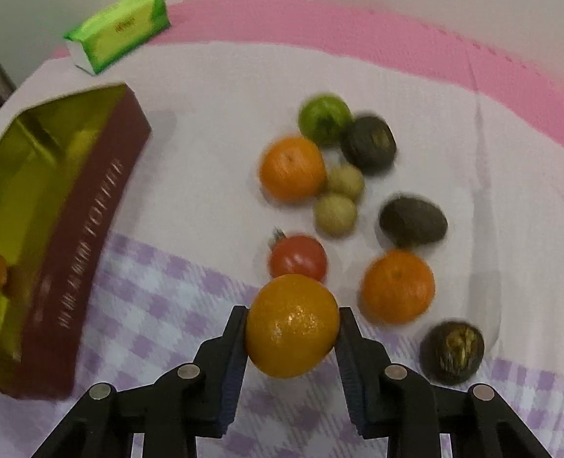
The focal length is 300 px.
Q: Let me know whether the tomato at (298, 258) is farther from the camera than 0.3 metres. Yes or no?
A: No
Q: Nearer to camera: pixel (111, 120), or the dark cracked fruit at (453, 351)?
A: The dark cracked fruit at (453, 351)
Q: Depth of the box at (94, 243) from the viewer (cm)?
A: 17.4 centimetres
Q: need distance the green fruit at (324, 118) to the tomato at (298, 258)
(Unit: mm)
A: 99 millimetres
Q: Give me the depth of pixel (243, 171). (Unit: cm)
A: 20.5 centimetres
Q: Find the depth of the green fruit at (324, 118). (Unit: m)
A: 0.188 metres
